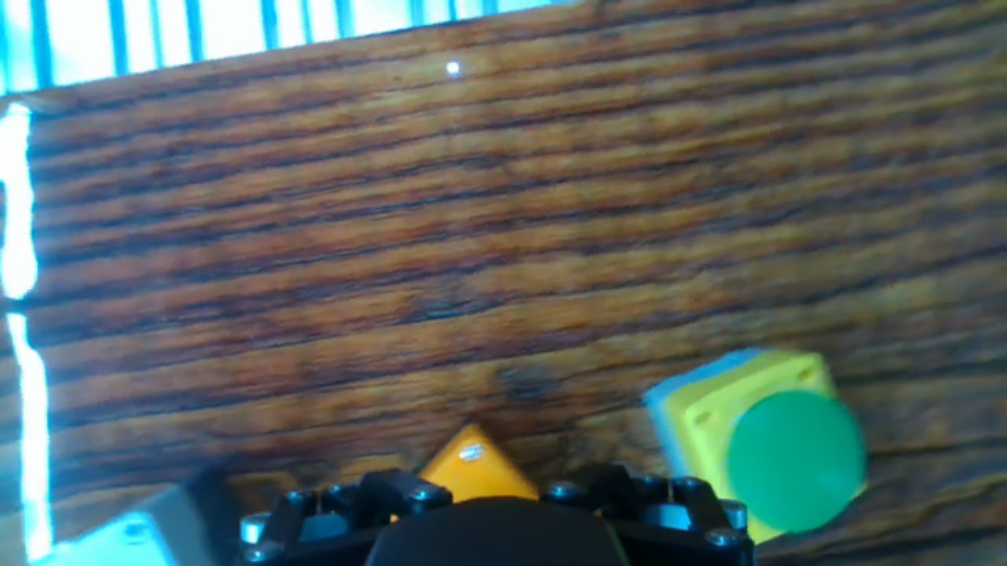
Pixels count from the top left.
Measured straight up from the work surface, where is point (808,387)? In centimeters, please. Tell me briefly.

Relative to the work surface, the height of point (808,387) is 7.3 cm.

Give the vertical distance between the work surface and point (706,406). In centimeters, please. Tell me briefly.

Relative to the work surface, the height of point (706,406) is 7.4 cm.

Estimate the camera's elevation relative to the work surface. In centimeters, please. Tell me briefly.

The lens's height over the work surface is 39.5 cm.

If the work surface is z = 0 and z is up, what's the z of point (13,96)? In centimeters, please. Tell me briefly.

Point (13,96) is 0.0 cm above the work surface.

